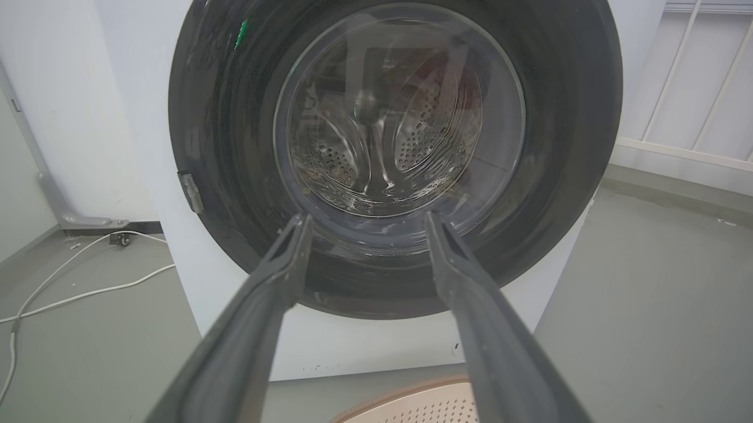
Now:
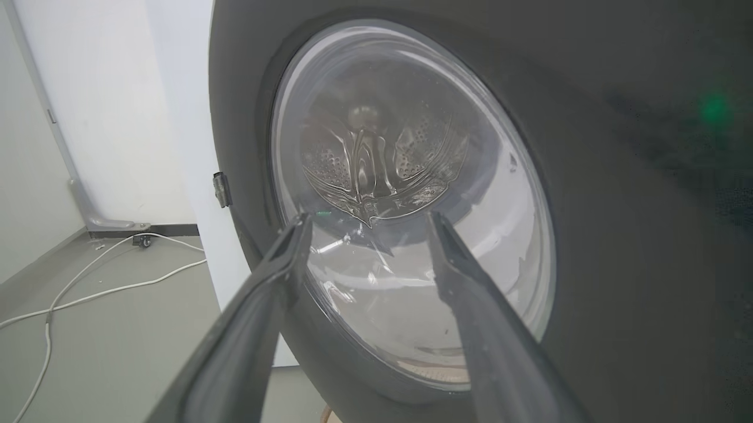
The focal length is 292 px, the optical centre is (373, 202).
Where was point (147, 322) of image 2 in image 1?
[123, 331]
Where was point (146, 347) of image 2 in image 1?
[120, 359]
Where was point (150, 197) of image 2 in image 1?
[127, 191]
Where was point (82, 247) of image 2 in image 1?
[55, 246]
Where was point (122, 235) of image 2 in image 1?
[99, 233]
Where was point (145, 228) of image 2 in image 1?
[122, 225]
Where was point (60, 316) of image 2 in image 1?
[28, 324]
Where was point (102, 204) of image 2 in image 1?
[75, 200]
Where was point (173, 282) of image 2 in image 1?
[152, 285]
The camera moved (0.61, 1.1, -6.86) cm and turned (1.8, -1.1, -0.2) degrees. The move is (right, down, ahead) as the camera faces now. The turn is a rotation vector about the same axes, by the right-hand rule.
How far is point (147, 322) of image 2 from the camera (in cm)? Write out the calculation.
In image 1: (123, 331)
Lens distortion: too large to triangulate
Estimated depth ≈ 73.2 cm
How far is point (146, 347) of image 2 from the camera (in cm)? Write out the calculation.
In image 1: (120, 359)
Lens distortion: too large to triangulate
Estimated depth ≈ 66.7 cm
